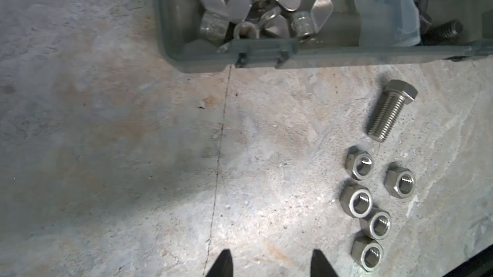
**Cropping slivers off the image's lower edge, which object is lost sooner, the gripped nut at (x=367, y=250) or the silver nut at (x=356, y=199)?**
the gripped nut

**To push the gripped nut at (x=367, y=250) aside, should the gripper travel along the right or left part of the frame?**
right

**If the picture were mirrored top-to-bottom, would the silver screw at (x=401, y=93) then sit nearer the top edge than the gripped nut at (x=367, y=250)?**
no

